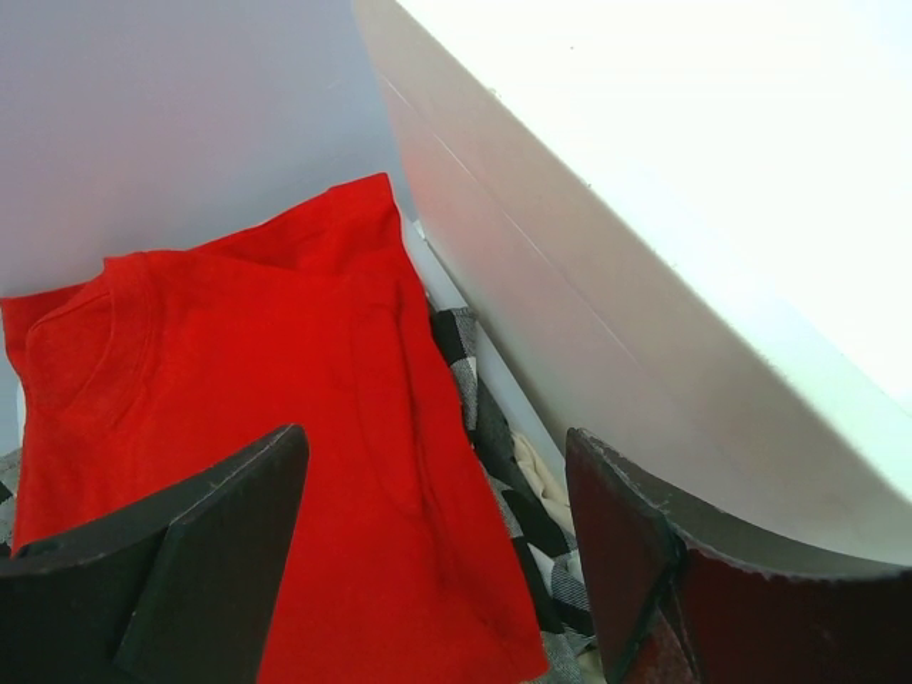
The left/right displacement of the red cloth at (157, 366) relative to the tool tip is 17.5 cm to the left.
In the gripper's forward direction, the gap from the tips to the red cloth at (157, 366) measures 13.1 cm.
